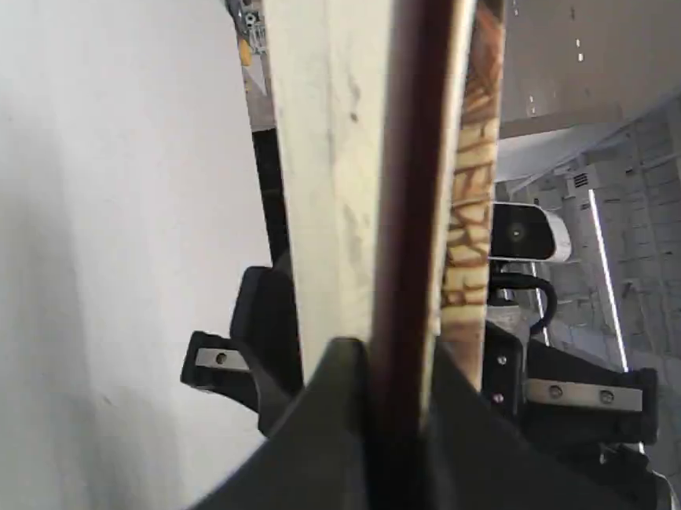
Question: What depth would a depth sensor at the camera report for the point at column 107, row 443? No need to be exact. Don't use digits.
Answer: Thirty centimetres.

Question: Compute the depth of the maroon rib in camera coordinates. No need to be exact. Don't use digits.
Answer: Eight centimetres.

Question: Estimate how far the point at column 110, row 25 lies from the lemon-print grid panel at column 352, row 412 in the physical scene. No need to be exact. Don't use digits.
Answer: Lemon-print grid panel not found.

